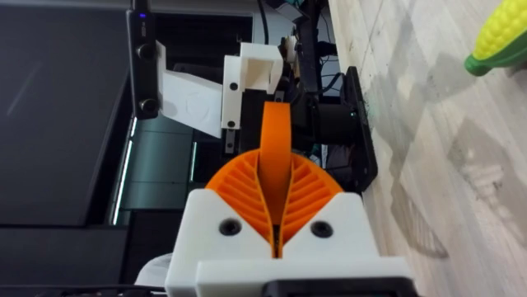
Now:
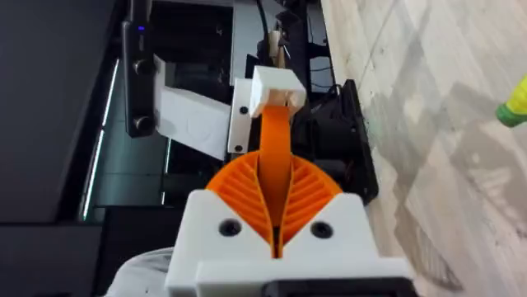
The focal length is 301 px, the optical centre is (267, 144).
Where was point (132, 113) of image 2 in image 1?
[138, 97]
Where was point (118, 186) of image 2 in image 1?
[145, 194]
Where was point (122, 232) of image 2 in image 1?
[146, 234]
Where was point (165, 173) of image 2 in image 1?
[190, 181]
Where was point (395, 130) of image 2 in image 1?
[391, 108]
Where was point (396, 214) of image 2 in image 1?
[392, 191]
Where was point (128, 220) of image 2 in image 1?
[151, 223]
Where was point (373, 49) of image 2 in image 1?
[371, 33]
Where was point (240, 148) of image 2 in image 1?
[233, 123]
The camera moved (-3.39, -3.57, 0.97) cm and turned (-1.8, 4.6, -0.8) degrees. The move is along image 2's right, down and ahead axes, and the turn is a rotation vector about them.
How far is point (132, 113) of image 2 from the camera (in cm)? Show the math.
In image 1: (138, 97)
Lens distortion: small
Without the rotation = (138, 97) rotated by (1.8, -4.6, 0.8) degrees = (108, 83)
Disparity in y = 83 - 113 = -30 px
Pixels from centre = 83 - 144 = -61 px
Depth = (focal length * move down - pixels from centre * move ahead) / disparity = (301 * (-3.57) - (-61) * 0.97) / (-30) = (-1074.57 - (-59.17)) / (-30) = -1015.4 / (-30) = 33.8 cm
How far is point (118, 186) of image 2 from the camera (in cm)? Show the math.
In image 1: (145, 194)
Lens distortion: small
Without the rotation = (145, 194) rotated by (1.8, -4.6, 0.8) degrees = (116, 184)
Disparity in x = 116 - 118 = -2 px, too small to triangulate
Estimated depth ~ 386.4 cm
